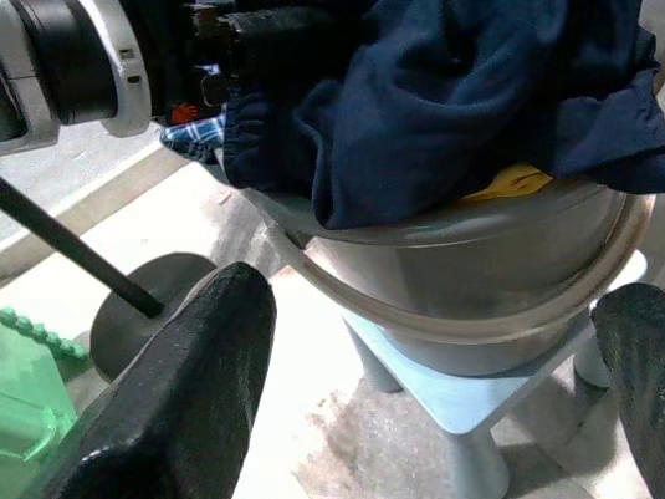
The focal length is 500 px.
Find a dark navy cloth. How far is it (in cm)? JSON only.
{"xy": [460, 90], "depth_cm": 19.3}
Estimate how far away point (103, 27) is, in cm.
19.3
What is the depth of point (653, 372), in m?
0.083
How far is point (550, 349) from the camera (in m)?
0.522
